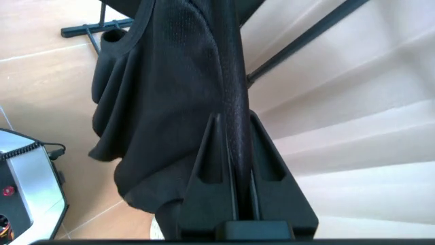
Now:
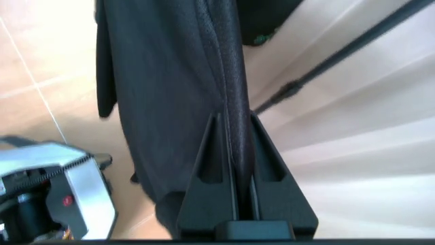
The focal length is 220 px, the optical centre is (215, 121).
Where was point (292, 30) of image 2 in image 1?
[254, 31]
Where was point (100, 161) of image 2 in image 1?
[51, 151]
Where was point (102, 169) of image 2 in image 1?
[52, 159]
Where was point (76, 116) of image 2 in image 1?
[26, 102]
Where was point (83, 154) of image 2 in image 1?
[32, 142]
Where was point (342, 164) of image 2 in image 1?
[294, 160]
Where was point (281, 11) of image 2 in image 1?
[243, 10]
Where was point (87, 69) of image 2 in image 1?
[42, 52]
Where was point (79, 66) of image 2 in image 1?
[33, 48]
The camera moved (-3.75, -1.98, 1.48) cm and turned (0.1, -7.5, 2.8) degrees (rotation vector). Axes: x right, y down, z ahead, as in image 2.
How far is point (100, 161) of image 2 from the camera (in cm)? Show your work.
Same point in image 1: (51, 151)
Lens distortion: small
With the camera's turn undone = (51, 151) rotated by (-0.1, 7.5, -2.8) degrees = (93, 156)
Disparity in x = 93 - 100 = -7 px, too small to triangulate
Depth ≈ 81.3 cm
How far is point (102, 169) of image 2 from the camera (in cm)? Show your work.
Same point in image 1: (52, 159)
Lens distortion: small
With the camera's turn undone = (52, 159) rotated by (-0.1, 7.5, -2.8) degrees = (95, 163)
Disparity in x = 95 - 102 = -7 px, too small to triangulate
Depth ≈ 83.0 cm
